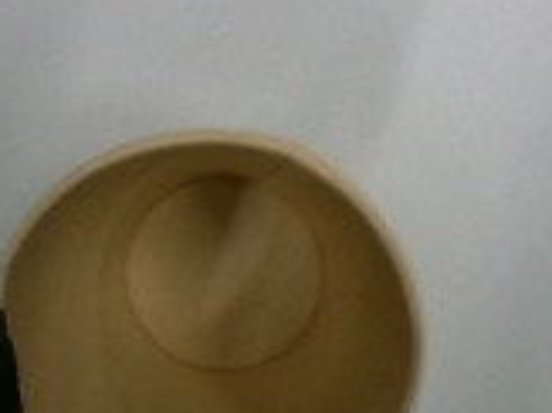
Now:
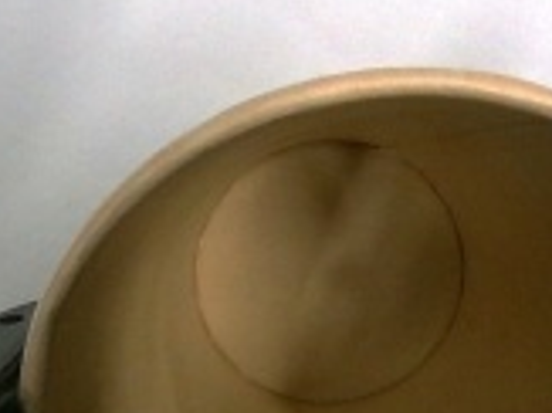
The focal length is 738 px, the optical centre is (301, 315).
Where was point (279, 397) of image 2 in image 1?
[193, 366]
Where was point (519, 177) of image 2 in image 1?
[319, 195]
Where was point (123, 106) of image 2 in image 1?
[75, 150]
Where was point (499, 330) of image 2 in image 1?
[338, 307]
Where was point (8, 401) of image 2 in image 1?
on the gripper
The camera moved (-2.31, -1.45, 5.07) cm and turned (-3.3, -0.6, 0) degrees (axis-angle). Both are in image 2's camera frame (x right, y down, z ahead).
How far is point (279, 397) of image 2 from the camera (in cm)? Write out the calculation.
Match in image 1: (193, 366)
Lens distortion: small
With the camera's turn undone = (193, 366) rotated by (3.3, 0.6, 0) degrees = (201, 323)
Parallax in x = 201 - 279 = -78 px
Pixels from centre = 201 - 301 = -100 px
Depth = (focal length × move right - pixels from centre × move ahead) / parallax = (738 × (-2.31) - (-100) × 5.07) / (-78) = (-1704.78 - (-507)) / (-78) = -1197.78 / (-78) = 15.4 cm
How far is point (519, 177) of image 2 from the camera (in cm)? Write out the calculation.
Match in image 1: (319, 195)
Lens distortion: small
With the camera's turn undone = (319, 195) rotated by (3.3, 0.6, 0) degrees = (327, 151)
Parallax in x = 327 - 519 = -192 px
Pixels from centre = 327 - 301 = 26 px
Depth = (focal length × move right - pixels from centre × move ahead) / parallax = (738 × (-2.31) - 26 × 5.07) / (-192) = (-1704.78 - 131.82) / (-192) = -1836.6 / (-192) = 9.6 cm
